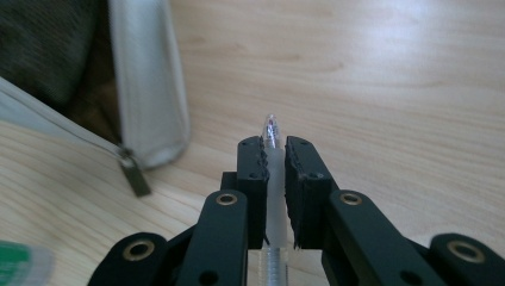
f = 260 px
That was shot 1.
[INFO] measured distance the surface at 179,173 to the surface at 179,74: 2.5 inches.
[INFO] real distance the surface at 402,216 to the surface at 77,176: 7.7 inches.
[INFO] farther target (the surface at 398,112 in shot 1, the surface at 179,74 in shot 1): The surface at 398,112 in shot 1.
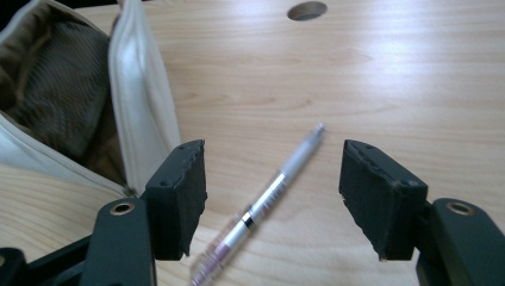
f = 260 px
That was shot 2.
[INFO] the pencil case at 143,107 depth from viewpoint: 5.5 inches.
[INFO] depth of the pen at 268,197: 6.9 inches.
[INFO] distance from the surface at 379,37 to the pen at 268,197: 7.9 inches.
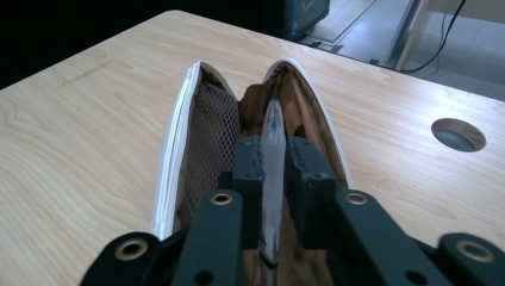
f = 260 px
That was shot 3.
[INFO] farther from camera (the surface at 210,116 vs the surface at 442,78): The surface at 442,78.
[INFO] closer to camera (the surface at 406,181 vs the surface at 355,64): The surface at 406,181.
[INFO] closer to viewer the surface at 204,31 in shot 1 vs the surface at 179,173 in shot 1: The surface at 179,173 in shot 1.
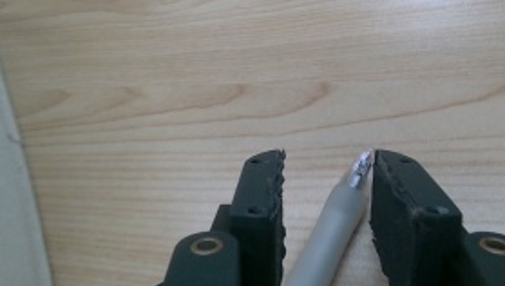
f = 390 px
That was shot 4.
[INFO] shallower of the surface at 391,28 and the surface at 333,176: The surface at 333,176.
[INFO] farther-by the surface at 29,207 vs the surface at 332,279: 1.6 inches.
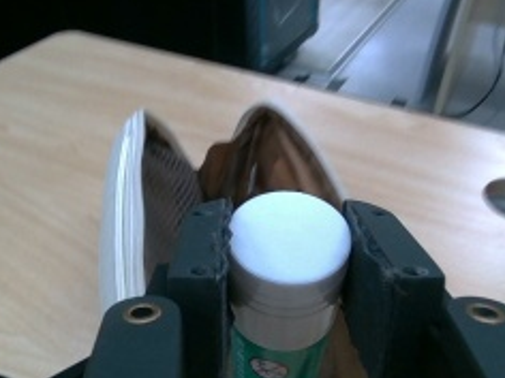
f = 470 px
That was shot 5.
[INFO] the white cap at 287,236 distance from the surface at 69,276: 9.6 inches.
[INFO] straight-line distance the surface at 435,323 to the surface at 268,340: 1.3 inches.
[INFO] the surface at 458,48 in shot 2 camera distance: 8.8 inches.
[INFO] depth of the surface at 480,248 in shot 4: 2.5 inches.
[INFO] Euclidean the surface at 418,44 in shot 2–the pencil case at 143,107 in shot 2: 9.7 inches.
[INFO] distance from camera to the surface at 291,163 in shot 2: 7.3 inches.
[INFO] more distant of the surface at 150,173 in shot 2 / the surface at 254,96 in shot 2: The surface at 254,96 in shot 2.
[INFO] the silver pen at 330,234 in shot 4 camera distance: 4.5 inches.
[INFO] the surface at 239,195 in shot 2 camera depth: 7.2 inches.
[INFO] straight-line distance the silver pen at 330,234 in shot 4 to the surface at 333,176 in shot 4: 0.9 inches.
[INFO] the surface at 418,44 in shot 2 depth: 9.4 inches.
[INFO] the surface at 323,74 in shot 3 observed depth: 14.2 inches.
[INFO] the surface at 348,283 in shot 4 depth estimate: 4.4 inches.
